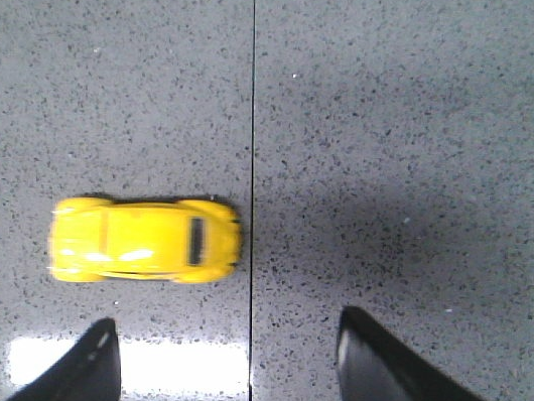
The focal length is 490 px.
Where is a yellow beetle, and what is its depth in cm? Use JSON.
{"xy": [185, 241], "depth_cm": 26.6}
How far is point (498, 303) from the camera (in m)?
0.277
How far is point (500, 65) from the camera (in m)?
0.288
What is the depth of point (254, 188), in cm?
29.2
